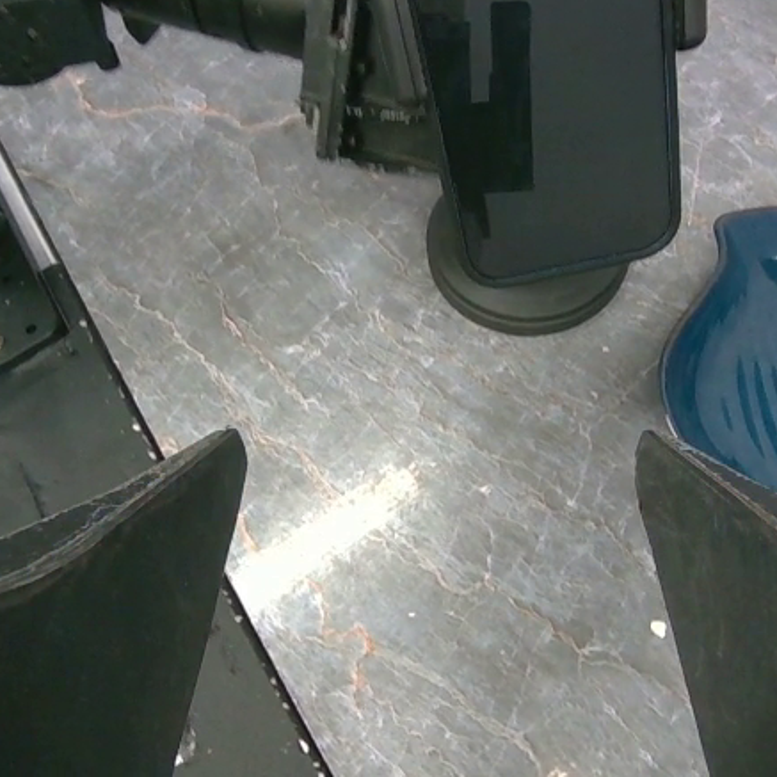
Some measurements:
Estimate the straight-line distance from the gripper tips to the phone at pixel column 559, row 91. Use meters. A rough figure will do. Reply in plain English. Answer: The phone at pixel column 559, row 91 is 0.12 metres away.
